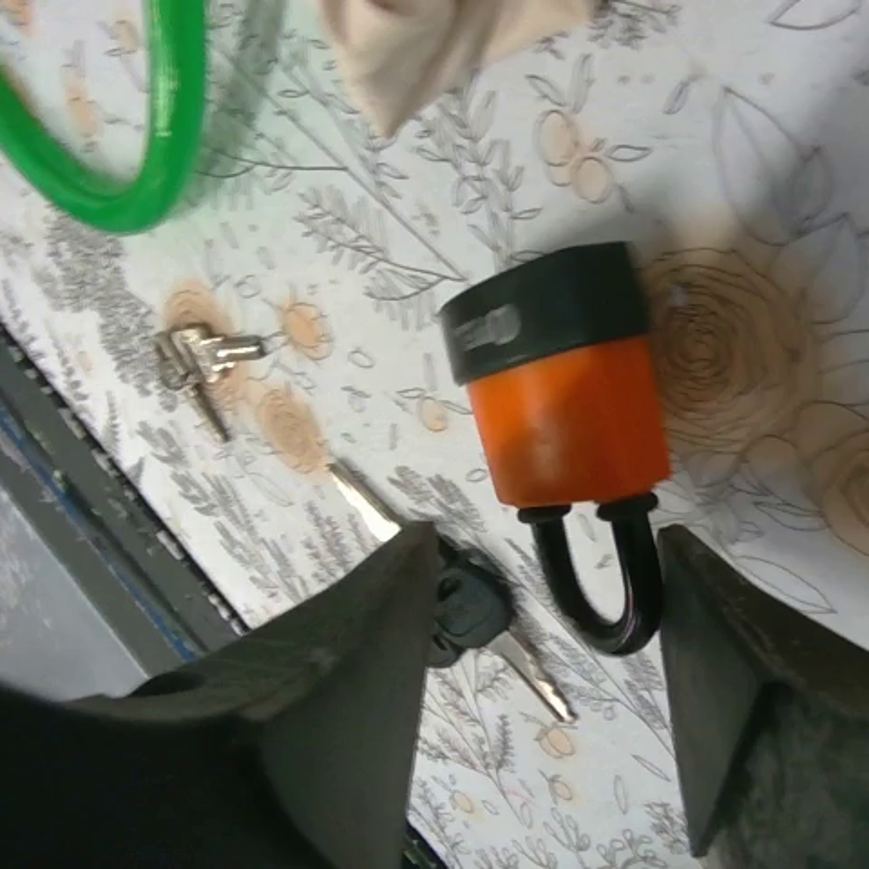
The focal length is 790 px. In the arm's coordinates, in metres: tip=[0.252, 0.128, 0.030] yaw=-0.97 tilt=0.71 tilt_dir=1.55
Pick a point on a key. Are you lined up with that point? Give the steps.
Key: at (477, 611)
Spot straight below the gripper: (546, 539)
Gap right in the picture ≈ -0.038 m
Gap up in the picture ≈ -0.048 m
Picture right, in the arm's axes = (cos(yaw), sin(yaw)) = (cos(-0.97), sin(-0.97)) = (0.565, -0.825)
Picture up, in the arm's axes = (-sin(yaw), cos(yaw)) = (0.825, 0.565)
Move = gap right × picture right + gap up × picture up = -0.038 × (0.565, -0.825) + (-0.048) × (0.825, 0.565) = (-0.061, 0.004) m
Goal = tip + move = (0.252, 0.128) + (-0.061, 0.004) = (0.191, 0.132) m
Length of the move = √((-0.061)² + 0.004²) = 0.061 m
Lined up (within 0.02 m)? 0.061 ≥ 0.02, so no
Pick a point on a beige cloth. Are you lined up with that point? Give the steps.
Beige cloth: at (411, 44)
Spot straight below the gripper: (546, 539)
Gap right in the picture ≈ -0.025 m
Gap up in the picture ≈ 0.084 m
Picture right, in the arm's axes = (cos(yaw), sin(yaw)) = (cos(-0.97), sin(-0.97)) = (0.565, -0.825)
Picture up, in the arm's axes = (-sin(yaw), cos(yaw)) = (0.825, 0.565)
Move = gap right × picture right + gap up × picture up = -0.025 × (0.565, -0.825) + 0.084 × (0.825, 0.565) = (0.055, 0.068) m
Goal = tip + move = (0.252, 0.128) + (0.055, 0.068) = (0.307, 0.196) m
Length of the move = √(0.055² + 0.068²) = 0.087 m
Lined up (within 0.02 m)? 0.087 ≥ 0.02, so no
